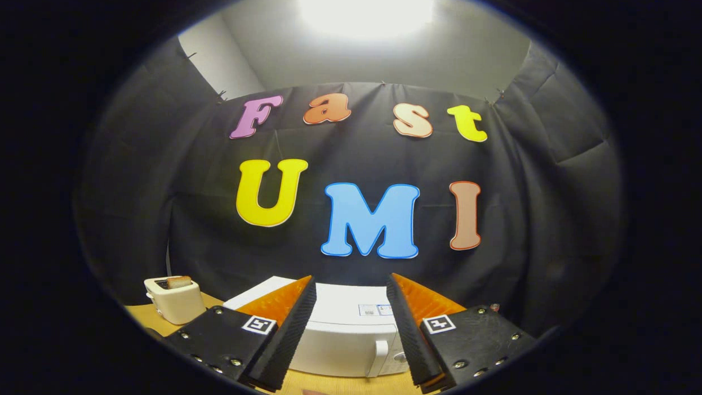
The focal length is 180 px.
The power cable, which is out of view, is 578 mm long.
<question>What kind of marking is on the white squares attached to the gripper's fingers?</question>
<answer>Black-and-white square marker patterns</answer>
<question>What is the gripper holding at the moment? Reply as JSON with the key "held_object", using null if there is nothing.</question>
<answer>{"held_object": null}</answer>
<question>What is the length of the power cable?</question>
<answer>578 mm</answer>
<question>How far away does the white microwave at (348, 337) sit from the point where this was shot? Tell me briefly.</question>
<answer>Depth: 22.9 cm.</answer>
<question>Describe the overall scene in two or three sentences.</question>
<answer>A two-fingered gripper with orange and black fingers reaches toward a wooden surface holding a white appliance and a small cream toaster. Behind them hangs a black cloth backdrop with colorful letters spelling "Fast UMI". A bright light shines from the ceiling above.</answer>
